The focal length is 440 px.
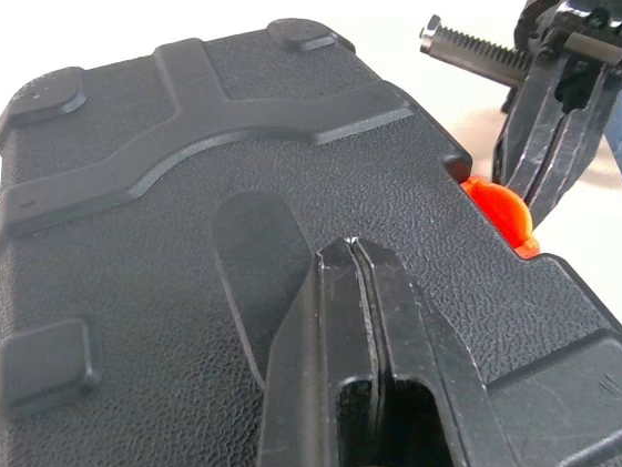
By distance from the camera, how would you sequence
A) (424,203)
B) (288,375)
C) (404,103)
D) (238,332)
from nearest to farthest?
(288,375)
(238,332)
(424,203)
(404,103)

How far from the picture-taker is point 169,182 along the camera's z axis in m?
0.123

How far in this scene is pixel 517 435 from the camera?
79mm

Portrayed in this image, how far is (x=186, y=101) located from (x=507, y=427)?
0.388 feet

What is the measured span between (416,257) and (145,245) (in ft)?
0.217

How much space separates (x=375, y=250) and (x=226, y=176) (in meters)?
0.052

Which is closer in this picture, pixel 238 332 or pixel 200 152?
pixel 238 332

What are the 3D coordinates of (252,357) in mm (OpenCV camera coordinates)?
(-12, 25, 88)

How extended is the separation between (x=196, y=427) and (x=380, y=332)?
3.9cm

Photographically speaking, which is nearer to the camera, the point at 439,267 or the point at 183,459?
the point at 183,459

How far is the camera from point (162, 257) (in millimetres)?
104

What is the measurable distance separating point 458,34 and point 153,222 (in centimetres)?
13.8

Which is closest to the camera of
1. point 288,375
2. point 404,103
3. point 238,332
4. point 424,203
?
point 288,375

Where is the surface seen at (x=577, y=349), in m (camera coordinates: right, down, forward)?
(0.054, 0.024, 0.088)

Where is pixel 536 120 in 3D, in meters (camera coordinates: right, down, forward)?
(0.072, -0.036, 0.138)

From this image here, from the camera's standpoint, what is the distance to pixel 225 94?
0.435 ft

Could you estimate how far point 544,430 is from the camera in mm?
79

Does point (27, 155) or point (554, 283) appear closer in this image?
point (554, 283)

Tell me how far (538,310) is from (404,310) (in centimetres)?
4.4

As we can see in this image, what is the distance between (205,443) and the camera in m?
0.078

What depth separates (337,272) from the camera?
3.50 inches

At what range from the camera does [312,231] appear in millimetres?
112

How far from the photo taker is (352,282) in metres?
0.084
